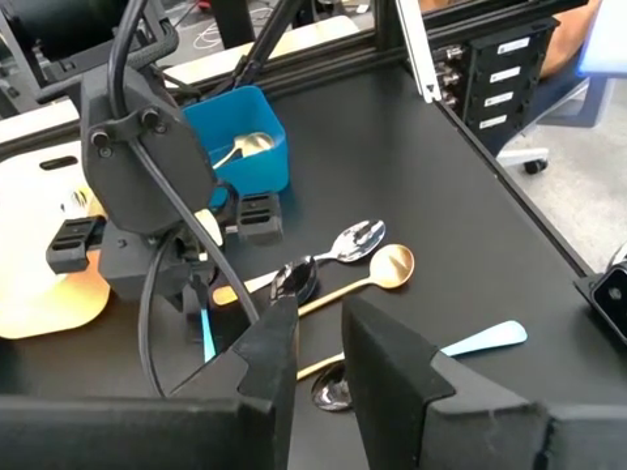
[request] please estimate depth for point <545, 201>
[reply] Roughly 138.9cm.
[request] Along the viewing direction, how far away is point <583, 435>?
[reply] Roughly 3.7cm.
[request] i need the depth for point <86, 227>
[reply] Roughly 31.4cm.
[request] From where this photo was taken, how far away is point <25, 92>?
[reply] Roughly 229.4cm.
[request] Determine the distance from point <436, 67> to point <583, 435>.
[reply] Roughly 66.4cm.
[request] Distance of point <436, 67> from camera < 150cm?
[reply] Yes.
